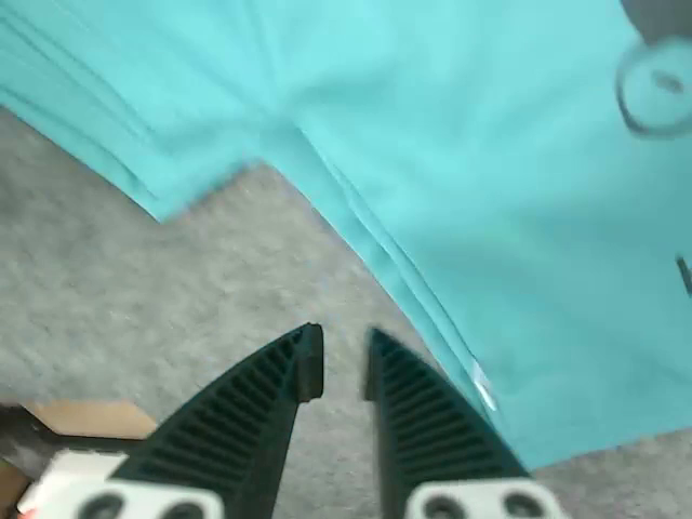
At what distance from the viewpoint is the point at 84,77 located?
157 mm

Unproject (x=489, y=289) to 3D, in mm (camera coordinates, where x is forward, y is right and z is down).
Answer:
(186, 51, 11)

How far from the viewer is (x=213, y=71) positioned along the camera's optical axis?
153 millimetres

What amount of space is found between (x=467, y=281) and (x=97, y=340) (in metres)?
0.161

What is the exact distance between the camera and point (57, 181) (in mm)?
177

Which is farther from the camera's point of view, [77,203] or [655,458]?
[655,458]

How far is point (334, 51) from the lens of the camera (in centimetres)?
14.8

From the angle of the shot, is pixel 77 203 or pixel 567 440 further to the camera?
pixel 567 440

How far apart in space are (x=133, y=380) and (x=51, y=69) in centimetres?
13.6

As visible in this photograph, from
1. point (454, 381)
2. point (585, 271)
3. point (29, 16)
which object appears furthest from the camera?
point (454, 381)

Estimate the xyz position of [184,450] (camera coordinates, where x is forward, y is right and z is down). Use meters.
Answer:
(0.085, -0.030, 0.033)

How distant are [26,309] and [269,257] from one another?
110mm

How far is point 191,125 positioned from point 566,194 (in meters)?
0.127

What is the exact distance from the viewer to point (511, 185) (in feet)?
0.540

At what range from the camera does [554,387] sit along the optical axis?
0.687 ft

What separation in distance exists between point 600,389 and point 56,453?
269 millimetres

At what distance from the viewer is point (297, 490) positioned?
25.5cm

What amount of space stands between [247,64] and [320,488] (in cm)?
20.7

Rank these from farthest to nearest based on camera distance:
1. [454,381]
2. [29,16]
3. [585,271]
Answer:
[454,381]
[585,271]
[29,16]

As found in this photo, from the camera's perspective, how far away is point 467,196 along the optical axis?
16.8 cm

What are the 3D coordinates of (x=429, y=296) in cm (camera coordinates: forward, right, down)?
(19.0, 2.9, 1.4)

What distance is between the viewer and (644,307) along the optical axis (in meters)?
0.186
